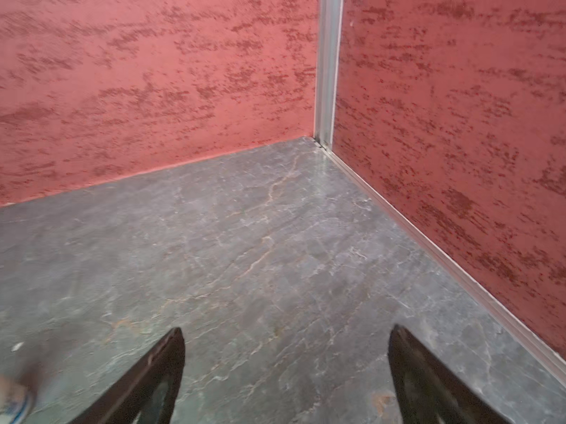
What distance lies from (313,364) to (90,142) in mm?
492

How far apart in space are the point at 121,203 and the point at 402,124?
1.540ft

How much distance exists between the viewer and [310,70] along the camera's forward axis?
493mm

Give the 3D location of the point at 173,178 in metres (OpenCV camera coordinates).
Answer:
(-0.204, -0.059, 0.444)

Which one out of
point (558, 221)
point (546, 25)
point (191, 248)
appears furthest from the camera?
point (191, 248)

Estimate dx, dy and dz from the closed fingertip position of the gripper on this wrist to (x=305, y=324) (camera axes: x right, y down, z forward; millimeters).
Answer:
(24, 57, 146)

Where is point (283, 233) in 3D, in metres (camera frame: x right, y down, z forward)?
(0.001, 0.027, 0.334)

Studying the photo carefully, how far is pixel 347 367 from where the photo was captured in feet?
0.700

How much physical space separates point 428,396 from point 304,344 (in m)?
0.173

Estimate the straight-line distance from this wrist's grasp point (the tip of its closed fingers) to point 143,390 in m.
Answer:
0.047

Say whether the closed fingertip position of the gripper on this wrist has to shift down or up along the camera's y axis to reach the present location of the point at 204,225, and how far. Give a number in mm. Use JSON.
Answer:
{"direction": "up", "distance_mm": 30}

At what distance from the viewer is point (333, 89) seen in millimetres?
503

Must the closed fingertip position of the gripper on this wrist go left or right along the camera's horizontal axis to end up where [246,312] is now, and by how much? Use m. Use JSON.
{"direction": "left", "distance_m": 0.038}

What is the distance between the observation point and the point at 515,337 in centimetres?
22.2

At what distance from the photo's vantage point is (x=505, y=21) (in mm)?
220

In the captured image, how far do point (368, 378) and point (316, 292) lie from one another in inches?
3.36

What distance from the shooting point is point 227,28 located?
0.401 metres

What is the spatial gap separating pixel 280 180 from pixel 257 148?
12.6 centimetres

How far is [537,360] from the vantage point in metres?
0.208

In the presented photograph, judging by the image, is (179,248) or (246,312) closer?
(246,312)

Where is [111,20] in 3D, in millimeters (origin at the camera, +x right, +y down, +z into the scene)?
(-252, -264, 344)

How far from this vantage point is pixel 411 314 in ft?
0.797

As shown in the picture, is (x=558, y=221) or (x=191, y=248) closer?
(x=558, y=221)

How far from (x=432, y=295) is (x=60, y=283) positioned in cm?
43.0

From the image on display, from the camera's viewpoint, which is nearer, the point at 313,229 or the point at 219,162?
the point at 313,229

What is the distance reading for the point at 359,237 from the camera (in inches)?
12.56

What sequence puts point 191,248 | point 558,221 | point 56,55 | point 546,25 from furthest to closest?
point 56,55
point 191,248
point 558,221
point 546,25
